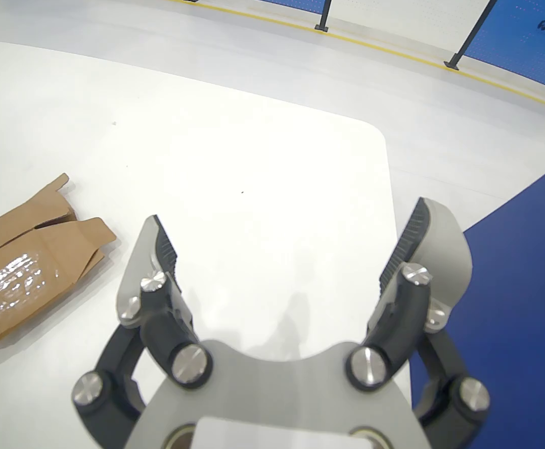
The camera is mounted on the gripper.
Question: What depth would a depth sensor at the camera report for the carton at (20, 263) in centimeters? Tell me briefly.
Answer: Roughly 23.4 cm from the viewpoint.

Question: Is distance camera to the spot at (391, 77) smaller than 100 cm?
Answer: No.

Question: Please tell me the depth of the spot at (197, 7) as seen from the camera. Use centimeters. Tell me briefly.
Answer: Around 234.2 cm.

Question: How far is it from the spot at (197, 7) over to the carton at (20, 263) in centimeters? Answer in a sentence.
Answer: I'd say 321.6 cm.

